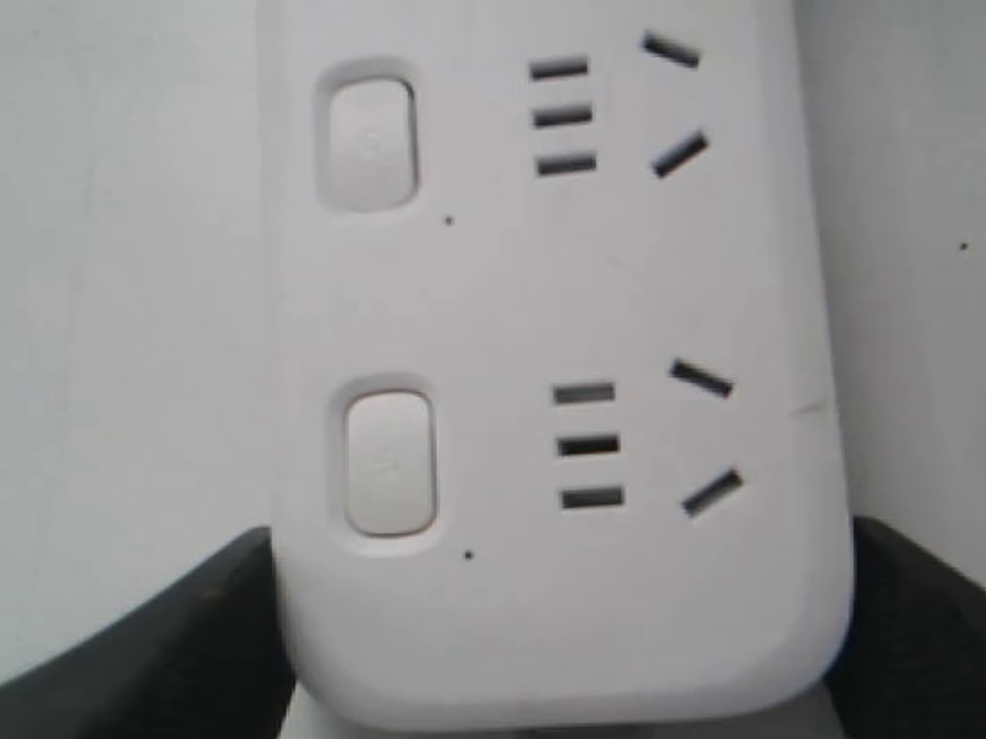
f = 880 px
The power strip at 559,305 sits 4 cm from the gripper's fingertips.
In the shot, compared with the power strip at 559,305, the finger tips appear lower.
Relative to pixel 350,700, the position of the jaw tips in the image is higher.
